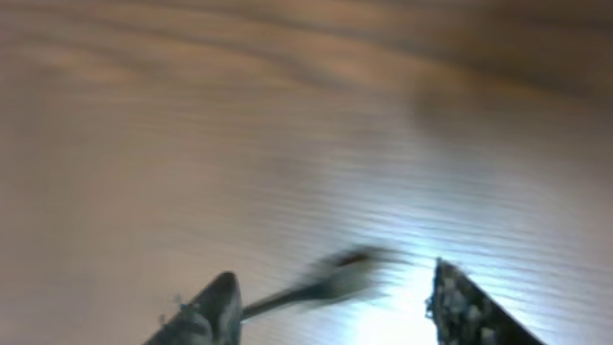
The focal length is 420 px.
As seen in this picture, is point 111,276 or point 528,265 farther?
point 111,276

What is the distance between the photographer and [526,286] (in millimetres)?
146

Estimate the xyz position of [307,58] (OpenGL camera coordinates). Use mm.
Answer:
(1, 47, -170)

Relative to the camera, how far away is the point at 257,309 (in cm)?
20.3

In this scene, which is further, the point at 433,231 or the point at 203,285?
the point at 203,285

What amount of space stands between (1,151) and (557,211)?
0.314m

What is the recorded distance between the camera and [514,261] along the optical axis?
0.147 meters

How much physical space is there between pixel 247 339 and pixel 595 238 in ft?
0.517

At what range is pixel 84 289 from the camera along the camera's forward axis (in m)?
0.260

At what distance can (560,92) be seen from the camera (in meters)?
0.132

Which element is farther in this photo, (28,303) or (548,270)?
(28,303)

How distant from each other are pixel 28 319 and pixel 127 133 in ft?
0.552

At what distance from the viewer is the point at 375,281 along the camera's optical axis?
172mm

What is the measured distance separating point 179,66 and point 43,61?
0.334ft

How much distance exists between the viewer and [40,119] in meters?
0.254

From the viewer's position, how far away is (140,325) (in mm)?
242

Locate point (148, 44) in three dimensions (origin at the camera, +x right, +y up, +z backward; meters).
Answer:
(-0.077, 0.063, -0.207)

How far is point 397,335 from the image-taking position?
172 mm

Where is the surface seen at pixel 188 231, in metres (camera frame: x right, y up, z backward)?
(-0.059, -0.029, -0.214)

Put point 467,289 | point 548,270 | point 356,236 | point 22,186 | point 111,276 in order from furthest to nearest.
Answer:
point 22,186
point 111,276
point 356,236
point 548,270
point 467,289

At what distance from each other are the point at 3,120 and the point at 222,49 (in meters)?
0.176

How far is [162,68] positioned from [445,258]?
0.512 ft

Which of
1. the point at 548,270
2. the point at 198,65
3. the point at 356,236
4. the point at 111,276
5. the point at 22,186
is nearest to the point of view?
the point at 548,270
